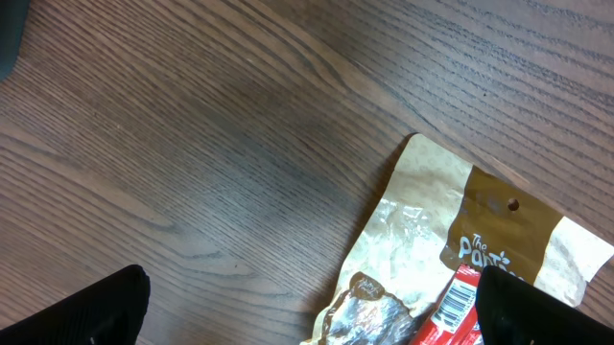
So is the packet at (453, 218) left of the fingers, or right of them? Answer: right
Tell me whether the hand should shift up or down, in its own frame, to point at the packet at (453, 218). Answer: down
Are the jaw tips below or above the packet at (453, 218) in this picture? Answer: below
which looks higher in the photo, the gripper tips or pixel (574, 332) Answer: the gripper tips
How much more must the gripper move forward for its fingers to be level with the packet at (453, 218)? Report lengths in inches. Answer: 3.4 inches
